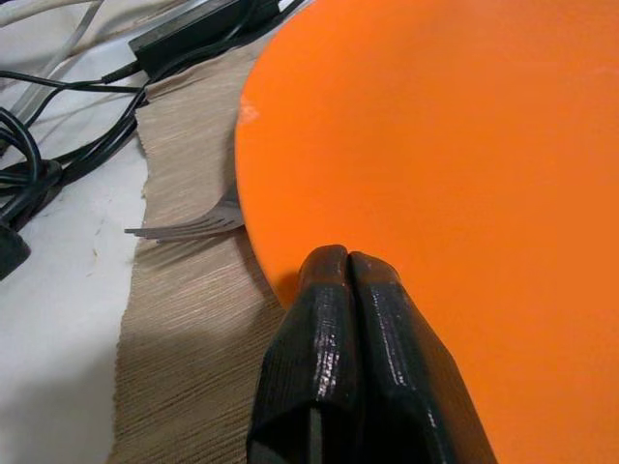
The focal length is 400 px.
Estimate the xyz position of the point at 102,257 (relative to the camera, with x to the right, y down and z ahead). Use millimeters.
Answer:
(-106, 13, 195)

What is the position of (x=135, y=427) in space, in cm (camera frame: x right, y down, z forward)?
(-5.7, 6.2, 12.4)

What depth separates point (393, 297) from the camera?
0.072 meters

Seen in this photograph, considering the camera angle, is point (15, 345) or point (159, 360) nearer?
point (159, 360)

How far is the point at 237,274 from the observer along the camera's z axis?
148mm

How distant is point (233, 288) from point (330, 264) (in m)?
0.068

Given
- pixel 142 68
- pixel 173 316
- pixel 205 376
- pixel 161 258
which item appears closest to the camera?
pixel 205 376

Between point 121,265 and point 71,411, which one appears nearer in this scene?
point 71,411

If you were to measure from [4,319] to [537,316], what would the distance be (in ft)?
0.737

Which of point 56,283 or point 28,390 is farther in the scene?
point 56,283

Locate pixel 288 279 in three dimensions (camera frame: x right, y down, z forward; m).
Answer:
(-0.009, 0.016, 0.131)

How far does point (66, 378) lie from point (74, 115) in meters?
0.263

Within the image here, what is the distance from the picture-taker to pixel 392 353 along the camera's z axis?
61 millimetres

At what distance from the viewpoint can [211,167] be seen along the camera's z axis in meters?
0.206

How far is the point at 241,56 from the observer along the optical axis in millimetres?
299

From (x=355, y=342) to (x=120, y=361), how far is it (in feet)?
0.382

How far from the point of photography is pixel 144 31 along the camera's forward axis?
0.364 m

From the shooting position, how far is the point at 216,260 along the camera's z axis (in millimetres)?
156

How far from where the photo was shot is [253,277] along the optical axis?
0.144 metres

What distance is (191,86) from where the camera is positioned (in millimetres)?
280

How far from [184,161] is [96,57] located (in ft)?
0.732

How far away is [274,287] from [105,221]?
0.135 metres

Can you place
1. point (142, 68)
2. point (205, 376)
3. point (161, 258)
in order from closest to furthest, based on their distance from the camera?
point (205, 376) → point (161, 258) → point (142, 68)
